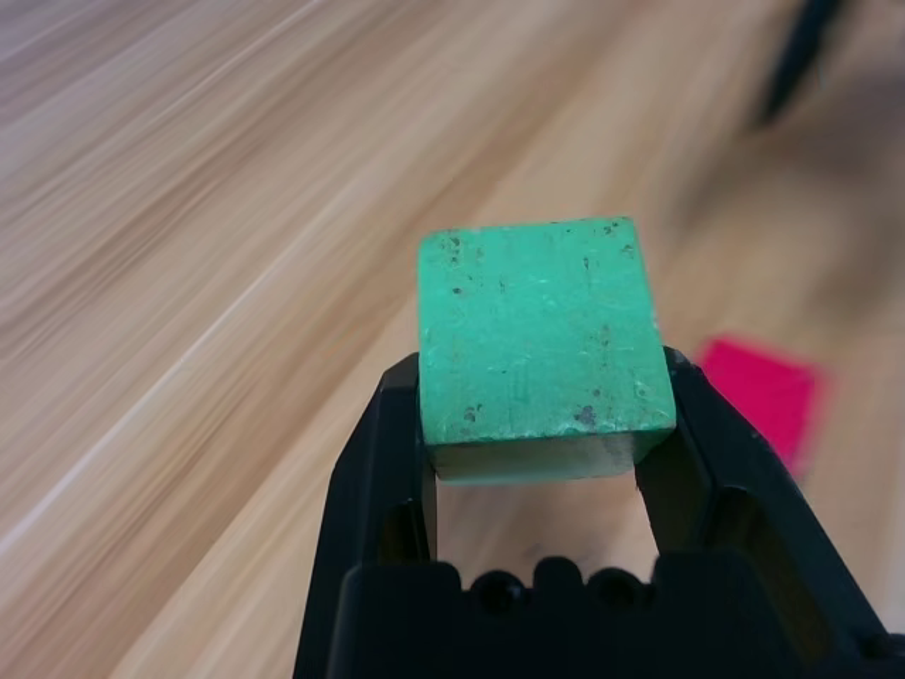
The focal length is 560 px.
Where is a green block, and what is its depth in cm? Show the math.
Pixel: (545, 344)
Opposite edges: (419, 362), (661, 342)
Apparent span = sqrt((661 - 419)**2 + (362 - 342)**2) = 243 px
Real span ~ 3.9 cm
Distance from the camera = focal length * real span / apparent span = 560 * 3.9 / 243 = 9.0 cm
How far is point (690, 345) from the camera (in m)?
0.245
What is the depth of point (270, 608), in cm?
20.6
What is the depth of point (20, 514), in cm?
24.3
